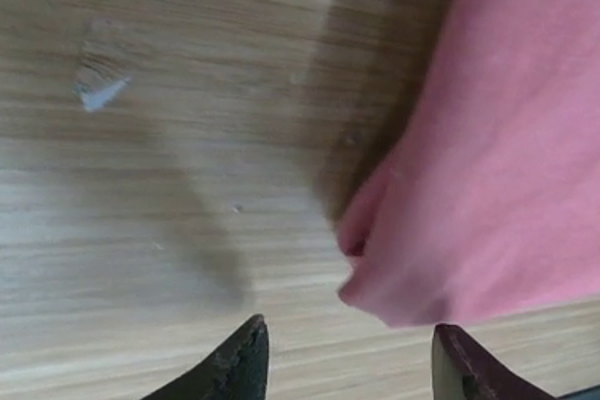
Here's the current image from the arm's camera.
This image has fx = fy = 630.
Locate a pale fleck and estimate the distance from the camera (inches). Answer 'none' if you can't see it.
x=95, y=90, 3.5 in
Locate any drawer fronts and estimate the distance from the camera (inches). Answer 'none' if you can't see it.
none
